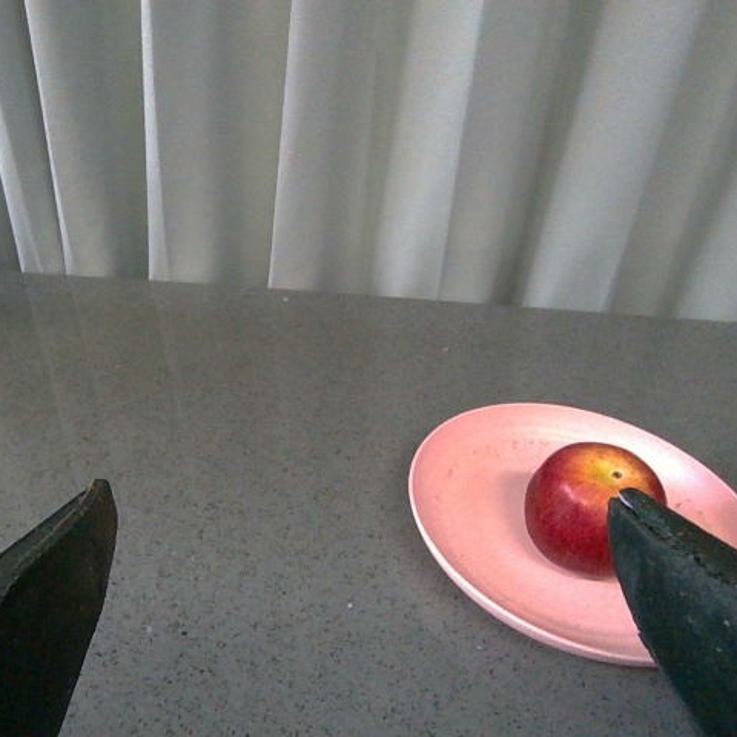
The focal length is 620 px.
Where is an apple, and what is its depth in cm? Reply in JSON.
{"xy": [571, 487], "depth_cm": 36.1}
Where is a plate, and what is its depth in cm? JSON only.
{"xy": [473, 467], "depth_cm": 46.5}
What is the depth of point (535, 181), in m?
0.661
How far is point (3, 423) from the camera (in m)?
0.518
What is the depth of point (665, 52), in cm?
56.1
